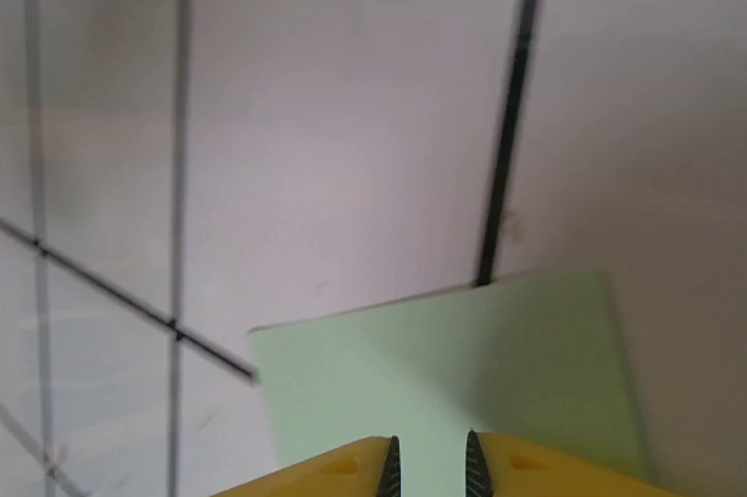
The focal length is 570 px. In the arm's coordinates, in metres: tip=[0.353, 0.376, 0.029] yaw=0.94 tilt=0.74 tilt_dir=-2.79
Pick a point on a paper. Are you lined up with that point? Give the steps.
Paper: at (451, 356)
Where the gripper would land if it went straight down: (485, 432)
Gap right in the picture ~ -0.007 m
Gap up in the picture ~ 0.013 m
Picture right, in the arm's axes = (cos(yaw), sin(yaw)) = (cos(0.94), sin(0.94)) = (0.590, 0.808)
Picture up, in the arm's axes = (-sin(yaw), cos(yaw)) = (-0.808, 0.590)
Move = gap right * picture right + gap up * picture up = -0.007 * (0.590, 0.808) + 0.013 * (-0.808, 0.590) = (-0.015, 0.002) m
Goal = tip + move = (0.353, 0.376) + (-0.015, 0.002) = (0.338, 0.378) m
Length of the move = sqrt((-0.015)**2 + 0.002**2) = 0.015 m
Lined up (within 0.02 m)? 0.015 < 0.02, so yes
